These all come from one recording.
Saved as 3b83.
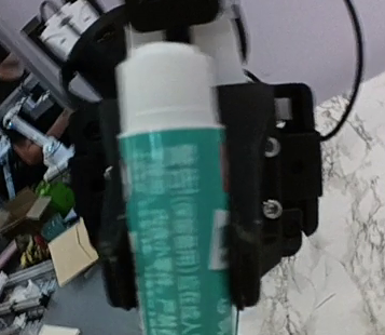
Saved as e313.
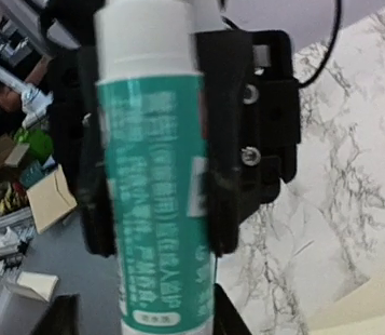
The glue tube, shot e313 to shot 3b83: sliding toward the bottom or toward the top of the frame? toward the bottom
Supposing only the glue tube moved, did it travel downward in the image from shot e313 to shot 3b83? yes
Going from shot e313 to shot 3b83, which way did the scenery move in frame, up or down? down
